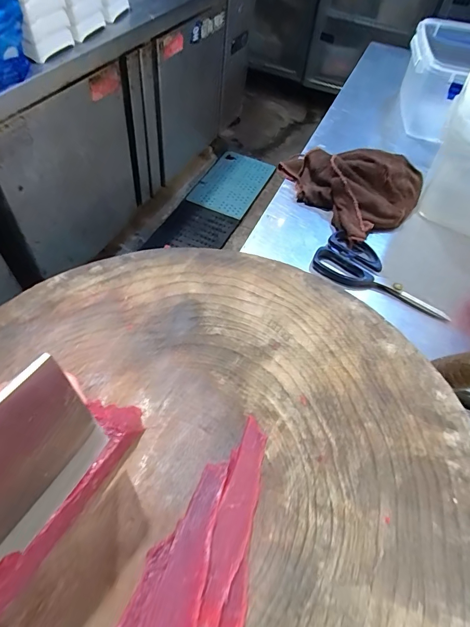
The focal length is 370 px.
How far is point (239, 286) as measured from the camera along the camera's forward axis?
13.07 inches

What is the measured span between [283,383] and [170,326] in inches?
4.01

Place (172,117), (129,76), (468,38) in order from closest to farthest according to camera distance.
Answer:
1. (468,38)
2. (129,76)
3. (172,117)

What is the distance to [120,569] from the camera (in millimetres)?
207

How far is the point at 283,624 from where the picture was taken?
0.644 feet

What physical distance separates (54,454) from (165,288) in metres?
0.174

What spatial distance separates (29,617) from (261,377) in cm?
19.1

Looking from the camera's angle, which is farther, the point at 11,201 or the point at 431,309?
the point at 11,201

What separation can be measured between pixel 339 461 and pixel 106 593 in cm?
15.7

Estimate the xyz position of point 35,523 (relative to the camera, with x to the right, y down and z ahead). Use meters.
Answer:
(-0.101, 0.106, 0.186)

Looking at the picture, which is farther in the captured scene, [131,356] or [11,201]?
[11,201]

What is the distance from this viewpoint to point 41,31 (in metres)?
0.846

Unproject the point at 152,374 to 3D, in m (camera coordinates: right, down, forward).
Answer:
(-0.062, 0.046, 0.276)

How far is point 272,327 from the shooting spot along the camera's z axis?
309mm

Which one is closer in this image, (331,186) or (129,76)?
(331,186)

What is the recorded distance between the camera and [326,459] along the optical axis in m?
0.249

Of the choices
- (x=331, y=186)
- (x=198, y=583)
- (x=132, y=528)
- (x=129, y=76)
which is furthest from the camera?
(x=129, y=76)

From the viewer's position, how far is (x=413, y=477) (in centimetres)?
24.5

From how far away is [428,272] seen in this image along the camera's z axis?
1.855 ft

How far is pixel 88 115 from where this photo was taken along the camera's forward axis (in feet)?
3.277

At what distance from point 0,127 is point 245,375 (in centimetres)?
84.3

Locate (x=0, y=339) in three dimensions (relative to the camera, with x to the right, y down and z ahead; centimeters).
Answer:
(-18.0, 2.0, 28.3)

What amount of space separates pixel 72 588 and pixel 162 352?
0.151 m
